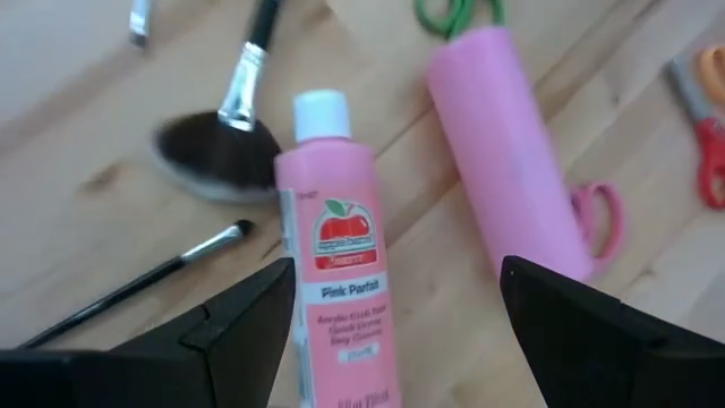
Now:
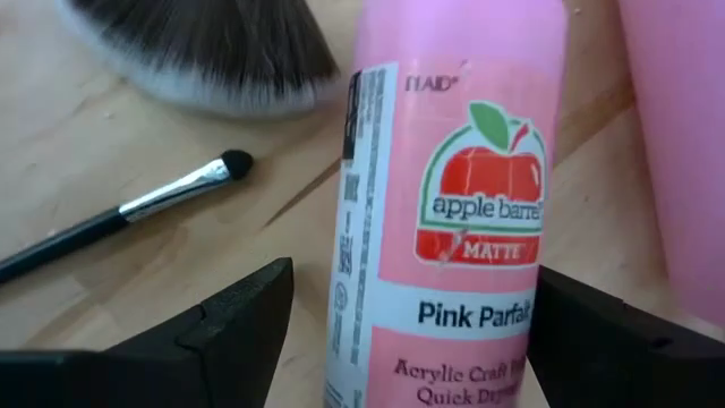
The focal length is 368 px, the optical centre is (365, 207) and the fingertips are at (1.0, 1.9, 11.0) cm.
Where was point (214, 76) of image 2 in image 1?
[232, 185]
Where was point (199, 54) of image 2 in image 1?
[225, 175]
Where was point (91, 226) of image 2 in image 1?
[165, 266]
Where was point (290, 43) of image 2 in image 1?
[268, 168]
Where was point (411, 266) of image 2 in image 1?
[314, 274]
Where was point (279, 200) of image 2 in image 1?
[268, 244]
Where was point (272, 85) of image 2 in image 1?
[261, 186]
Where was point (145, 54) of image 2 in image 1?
[197, 177]
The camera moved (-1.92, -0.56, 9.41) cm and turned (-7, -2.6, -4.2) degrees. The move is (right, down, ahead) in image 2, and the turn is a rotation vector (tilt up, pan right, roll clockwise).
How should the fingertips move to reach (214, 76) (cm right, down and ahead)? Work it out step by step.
In image 1: (232, 185)
Lens distortion: small
With the camera's turn undone = (232, 185) rotated by (7, 2.6, 4.2) degrees = (252, 131)
Shift in y = 131 − 76 = 55 px
Pixels from centre = 131 − 207 = -76 px
Depth = (focal length × move down − pixels from centre × move ahead) / shift = (368 × (-0.56) − (-76) × 9.41) / 55 = (-206.08 − (-715.16)) / 55 = 509.08 / 55 = 9.3 cm
Right of the camera = (x − centre x) × depth / focal length = (214 − 365) × 9.3 / 368 = -3.8 cm
Down from the camera = (y − centre y) × depth / focal length = (76 − 207) × 9.3 / 368 = -3.3 cm
From the fingertips = (right, down, depth) − fingertips = (-3.8, -3.3, 9.3) − (1.0, 1.9, 11.0) = (-4.8, -5.2, -1.7) cm
Between the fingers? no
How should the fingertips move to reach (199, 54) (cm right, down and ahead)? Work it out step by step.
In image 1: (225, 175)
Lens distortion: small
With the camera's turn undone = (225, 175) rotated by (7, 2.6, 4.2) degrees = (246, 120)
Shift in y = 120 − 54 = 66 px
Pixels from centre = 120 − 207 = -87 px
Depth = (focal length × move down − pixels from centre × move ahead) / shift = (368 × (-0.56) − (-87) × 9.41) / 66 = (-206.08 − (-818.67)) / 66 = 612.59 / 66 = 9.3 cm
Right of the camera = (x − centre x) × depth / focal length = (199 − 365) × 9.3 / 368 = -4.2 cm
Down from the camera = (y − centre y) × depth / focal length = (54 − 207) × 9.3 / 368 = -3.9 cm
From the fingertips = (right, down, depth) − fingertips = (-4.2, -3.9, 9.3) − (1.0, 1.9, 11.0) = (-5.2, -5.8, -1.7) cm
Between the fingers? no
